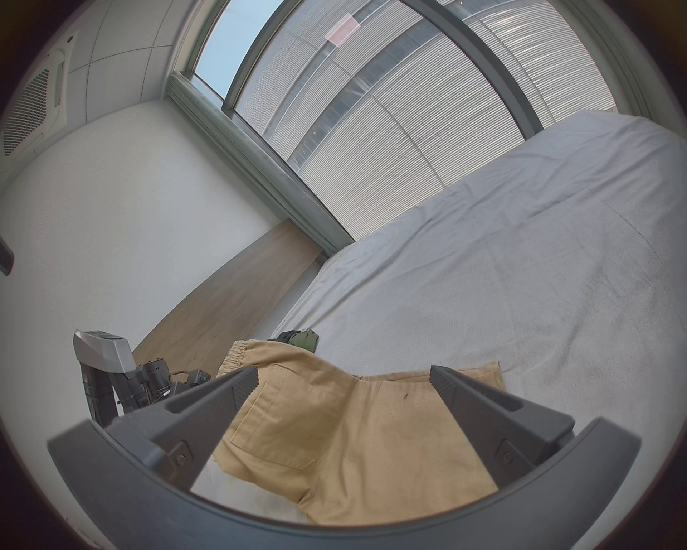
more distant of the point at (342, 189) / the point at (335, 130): point at (342, 189)
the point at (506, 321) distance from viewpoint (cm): 20.3
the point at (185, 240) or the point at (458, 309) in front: point at (458, 309)
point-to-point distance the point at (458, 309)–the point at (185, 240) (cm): 135.7
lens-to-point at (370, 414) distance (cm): 22.9
